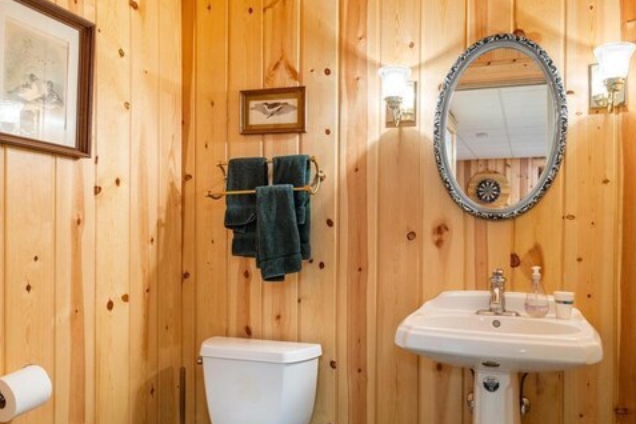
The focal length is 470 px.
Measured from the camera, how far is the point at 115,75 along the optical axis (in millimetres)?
1925

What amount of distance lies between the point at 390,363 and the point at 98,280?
1179 millimetres

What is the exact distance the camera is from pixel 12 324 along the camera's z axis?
1.50m

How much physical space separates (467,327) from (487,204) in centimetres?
48

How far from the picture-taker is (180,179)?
7.38 ft

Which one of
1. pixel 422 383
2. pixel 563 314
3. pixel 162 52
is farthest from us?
pixel 162 52

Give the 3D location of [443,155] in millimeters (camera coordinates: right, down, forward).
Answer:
(496, -222, 1823)

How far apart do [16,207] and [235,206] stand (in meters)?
0.76

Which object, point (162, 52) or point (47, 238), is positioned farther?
point (162, 52)

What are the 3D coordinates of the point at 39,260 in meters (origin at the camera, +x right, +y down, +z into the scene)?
(-0.91, 0.16, 1.60)

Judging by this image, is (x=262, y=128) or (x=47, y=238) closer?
(x=47, y=238)

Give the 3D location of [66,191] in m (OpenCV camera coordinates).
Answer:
(-0.87, -0.07, 1.70)

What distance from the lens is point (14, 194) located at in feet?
5.00

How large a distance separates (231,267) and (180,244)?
0.91 ft

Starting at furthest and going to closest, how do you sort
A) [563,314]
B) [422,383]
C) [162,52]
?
[162,52] > [422,383] > [563,314]

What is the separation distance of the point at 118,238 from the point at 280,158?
0.72 metres

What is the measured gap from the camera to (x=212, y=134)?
7.32ft

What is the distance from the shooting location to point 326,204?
6.62 feet

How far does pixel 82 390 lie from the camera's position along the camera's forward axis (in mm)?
1724

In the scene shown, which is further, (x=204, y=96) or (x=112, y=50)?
(x=204, y=96)

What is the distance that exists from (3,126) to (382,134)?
1.28m

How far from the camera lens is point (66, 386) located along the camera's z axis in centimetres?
166

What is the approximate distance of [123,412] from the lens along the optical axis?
6.25 ft
